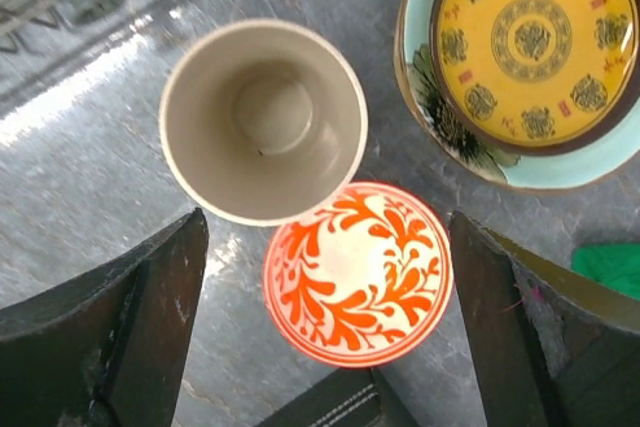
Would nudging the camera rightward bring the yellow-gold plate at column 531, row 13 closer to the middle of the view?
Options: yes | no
yes

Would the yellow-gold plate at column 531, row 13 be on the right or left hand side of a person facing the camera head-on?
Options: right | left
left

